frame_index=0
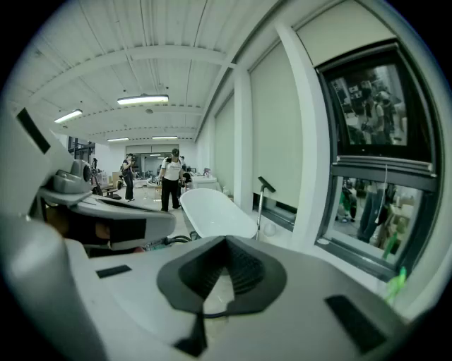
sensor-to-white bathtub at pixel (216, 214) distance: 155 cm
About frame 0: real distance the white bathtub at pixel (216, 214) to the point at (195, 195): 44 cm
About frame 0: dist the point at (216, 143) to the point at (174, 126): 272 cm
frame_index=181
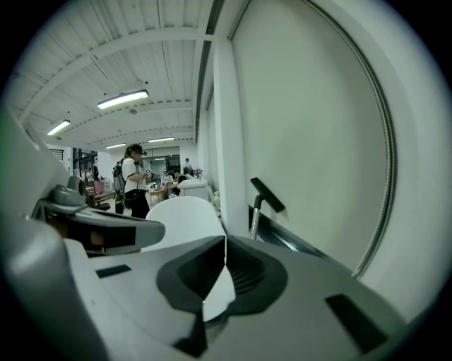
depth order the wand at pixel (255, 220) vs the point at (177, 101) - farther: the point at (177, 101)
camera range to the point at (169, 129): 390 cm
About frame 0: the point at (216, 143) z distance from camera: 278 cm
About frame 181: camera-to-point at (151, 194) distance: 310 cm
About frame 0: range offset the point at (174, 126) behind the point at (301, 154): 333 cm
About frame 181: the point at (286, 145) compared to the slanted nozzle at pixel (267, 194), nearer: the point at (286, 145)
